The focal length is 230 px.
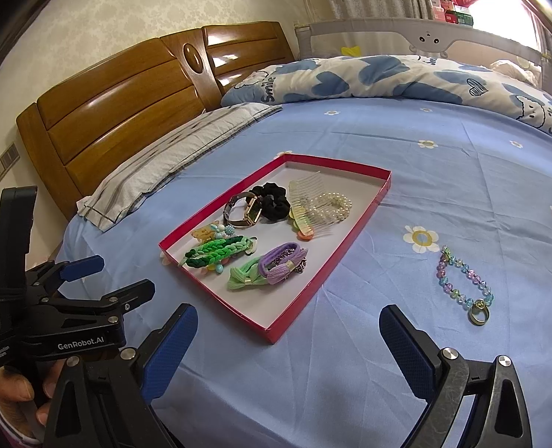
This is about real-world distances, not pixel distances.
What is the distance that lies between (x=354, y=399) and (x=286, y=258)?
143 millimetres

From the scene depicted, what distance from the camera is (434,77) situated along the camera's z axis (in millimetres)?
555

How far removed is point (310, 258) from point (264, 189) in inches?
5.78

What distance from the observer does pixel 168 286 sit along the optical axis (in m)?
0.256

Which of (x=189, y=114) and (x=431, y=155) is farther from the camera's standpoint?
(x=189, y=114)

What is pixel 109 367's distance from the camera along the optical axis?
0.052 m

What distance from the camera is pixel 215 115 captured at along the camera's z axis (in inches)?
31.49

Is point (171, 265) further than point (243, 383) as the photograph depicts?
Yes

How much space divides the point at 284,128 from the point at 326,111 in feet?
0.586

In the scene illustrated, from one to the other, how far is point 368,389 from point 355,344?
40mm

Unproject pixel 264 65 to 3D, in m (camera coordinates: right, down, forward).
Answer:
(-0.091, -1.056, 1.251)

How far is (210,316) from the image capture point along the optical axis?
21.1cm

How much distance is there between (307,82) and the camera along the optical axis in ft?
2.614

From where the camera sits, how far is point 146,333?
0.683 feet

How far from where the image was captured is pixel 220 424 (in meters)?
0.123

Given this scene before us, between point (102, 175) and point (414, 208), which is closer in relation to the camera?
point (414, 208)

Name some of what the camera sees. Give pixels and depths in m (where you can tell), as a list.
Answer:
- red tray (332,256): 0.208 m
- beaded bracelet (463,279)

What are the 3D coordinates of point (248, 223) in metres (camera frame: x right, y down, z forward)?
(-0.037, -0.001, 0.311)
